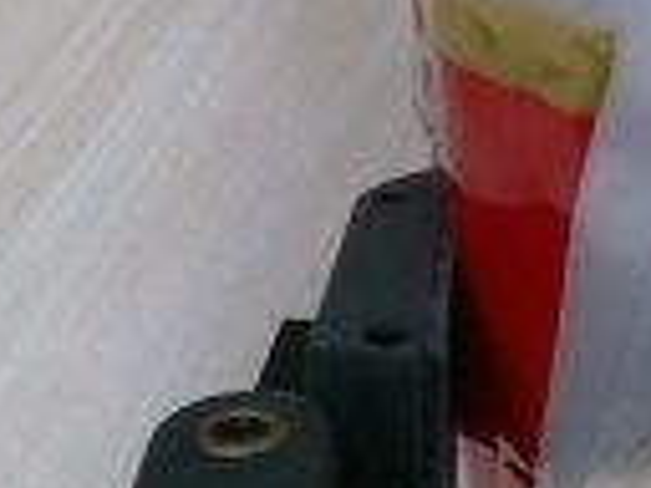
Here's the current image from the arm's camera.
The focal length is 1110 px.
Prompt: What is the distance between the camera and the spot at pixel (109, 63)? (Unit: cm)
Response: Approximately 25.8 cm.

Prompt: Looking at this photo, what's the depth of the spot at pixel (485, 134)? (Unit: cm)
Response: Approximately 8.4 cm.

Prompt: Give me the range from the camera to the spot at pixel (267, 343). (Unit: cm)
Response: Approximately 22.1 cm.

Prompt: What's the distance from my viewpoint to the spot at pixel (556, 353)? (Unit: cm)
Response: Approximately 8.9 cm.

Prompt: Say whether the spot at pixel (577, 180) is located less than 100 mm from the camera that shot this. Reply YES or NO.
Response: YES.

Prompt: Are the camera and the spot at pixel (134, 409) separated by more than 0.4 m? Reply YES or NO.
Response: NO.

